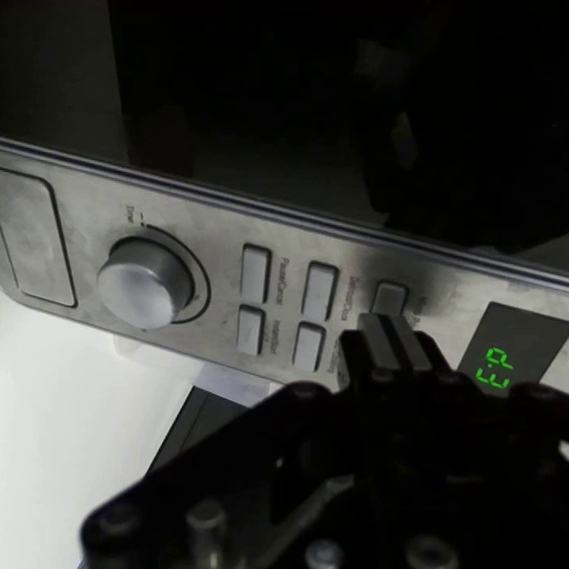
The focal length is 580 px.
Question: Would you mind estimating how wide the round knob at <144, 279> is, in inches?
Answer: 1.1 in.

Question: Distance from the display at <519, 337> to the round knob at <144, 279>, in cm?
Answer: 11.8 cm.

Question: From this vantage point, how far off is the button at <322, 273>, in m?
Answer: 0.178 m.

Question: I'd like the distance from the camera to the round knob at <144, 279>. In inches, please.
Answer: 7.4 in.

